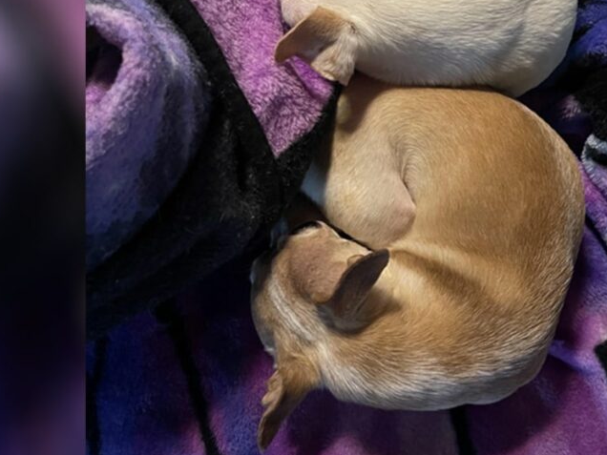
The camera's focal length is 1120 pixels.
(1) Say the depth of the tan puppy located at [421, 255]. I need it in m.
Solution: approx. 0.825 m
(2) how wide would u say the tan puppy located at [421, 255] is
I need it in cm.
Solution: approx. 21.5 cm
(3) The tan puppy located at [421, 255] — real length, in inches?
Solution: approx. 12.2 in
